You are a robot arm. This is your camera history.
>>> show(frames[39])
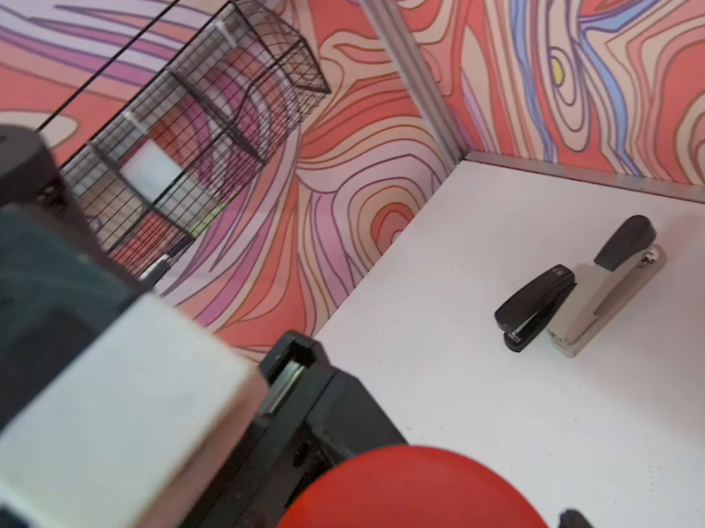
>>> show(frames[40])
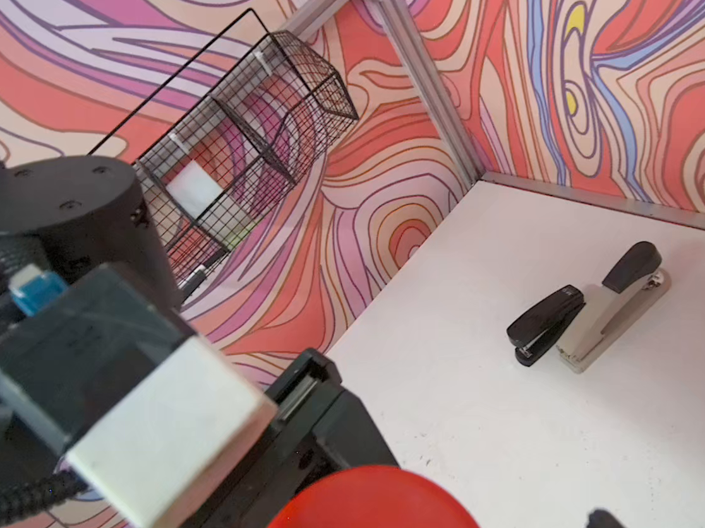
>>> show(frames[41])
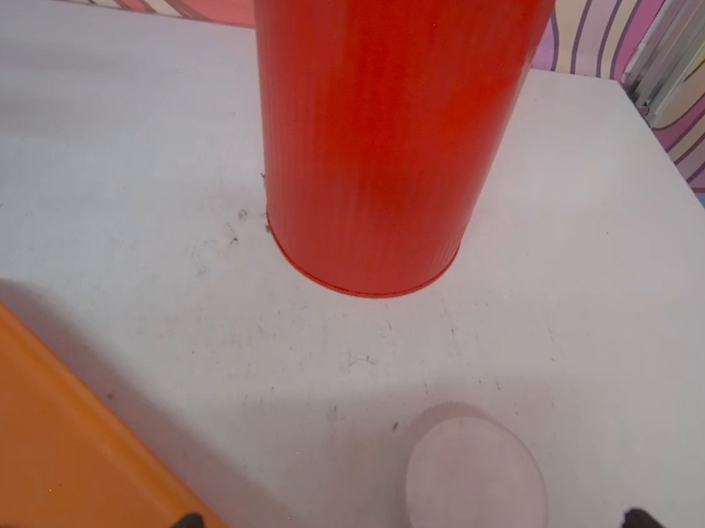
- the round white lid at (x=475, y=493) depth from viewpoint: 146 mm
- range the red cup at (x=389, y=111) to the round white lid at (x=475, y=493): 127 mm
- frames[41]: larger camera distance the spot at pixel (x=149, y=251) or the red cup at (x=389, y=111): the spot at pixel (x=149, y=251)
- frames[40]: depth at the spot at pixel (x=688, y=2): 371 mm
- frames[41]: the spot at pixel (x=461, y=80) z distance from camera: 131 mm
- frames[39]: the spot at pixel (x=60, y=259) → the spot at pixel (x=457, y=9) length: 652 mm
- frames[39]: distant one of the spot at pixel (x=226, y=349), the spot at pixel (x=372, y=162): the spot at pixel (x=372, y=162)
